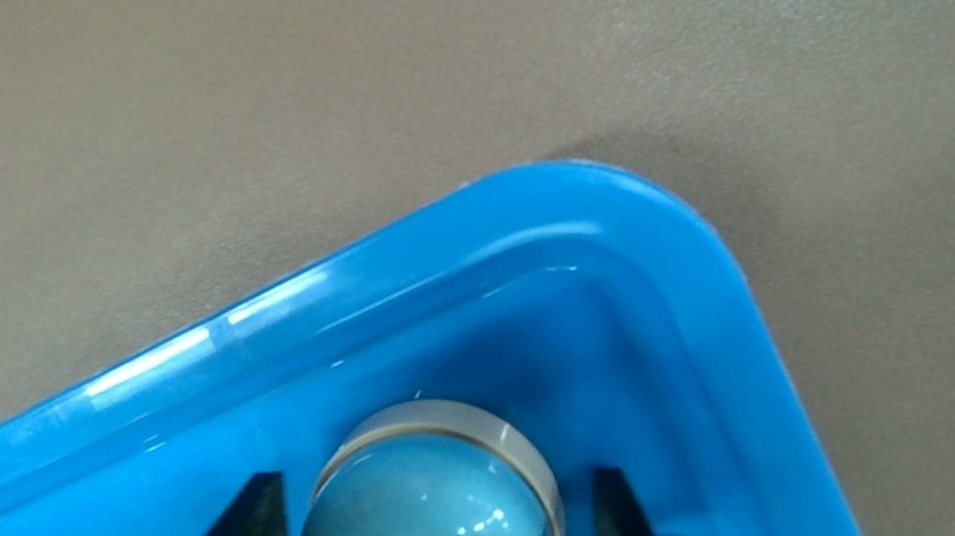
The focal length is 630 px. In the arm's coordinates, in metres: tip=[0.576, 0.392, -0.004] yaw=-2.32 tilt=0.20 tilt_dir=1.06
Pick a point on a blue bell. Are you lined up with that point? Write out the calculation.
Blue bell: at (431, 528)
Where the gripper would land: (438, 489)
Offset right in the picture ≈ 0.008 m
Offset up in the picture ≈ 0.013 m, after correcting for the viewing angle (in raw pixels, the point is below the landing spot)
Picture right, in the arm's axes = (cos(yaw), sin(yaw)) = (cos(-2.32), sin(-2.32)) = (-0.681, -0.732)
Picture up, in the arm's axes = (-sin(yaw), cos(yaw)) = (0.732, -0.681)
Move = offset right × picture right + offset up × picture up = 0.008 × (-0.681, -0.732) + 0.013 × (0.732, -0.681) = (0.004, -0.015) m
New position = tip + move = (0.576, 0.392) + (0.004, -0.015) = (0.580, 0.377) m
Length of the move = √(0.004² + (-0.015)²) = 0.016 m
Lined up (within 0.02 m)? 0.016 < 0.02, so yes
